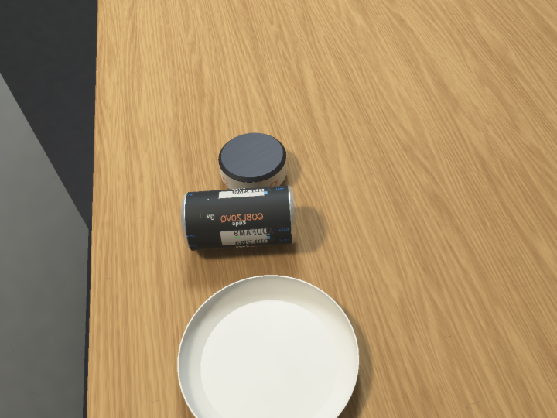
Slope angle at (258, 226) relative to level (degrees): 56
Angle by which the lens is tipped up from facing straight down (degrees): 39
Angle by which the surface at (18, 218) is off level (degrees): 90
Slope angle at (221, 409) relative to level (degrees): 1
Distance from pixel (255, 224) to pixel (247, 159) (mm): 117
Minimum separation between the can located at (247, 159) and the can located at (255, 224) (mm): 22
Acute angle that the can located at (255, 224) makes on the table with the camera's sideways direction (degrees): 3
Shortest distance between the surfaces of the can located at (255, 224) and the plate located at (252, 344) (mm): 39
